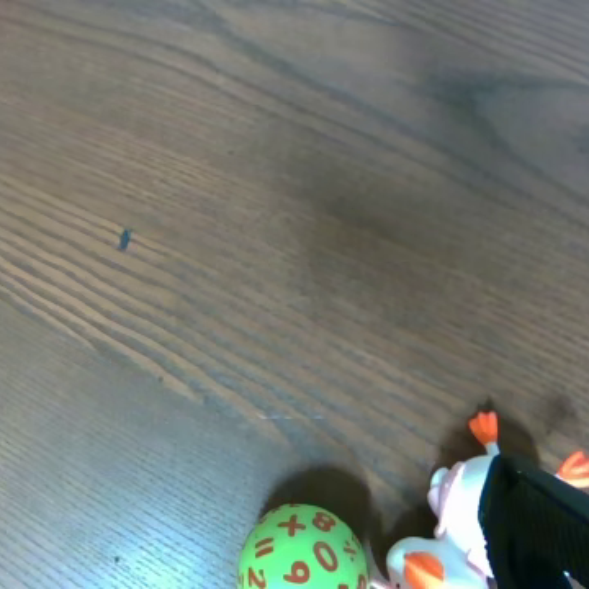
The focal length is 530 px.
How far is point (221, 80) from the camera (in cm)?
37.2
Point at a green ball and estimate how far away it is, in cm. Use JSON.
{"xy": [301, 553], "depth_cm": 25.1}
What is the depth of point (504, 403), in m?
0.306
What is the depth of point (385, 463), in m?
0.307
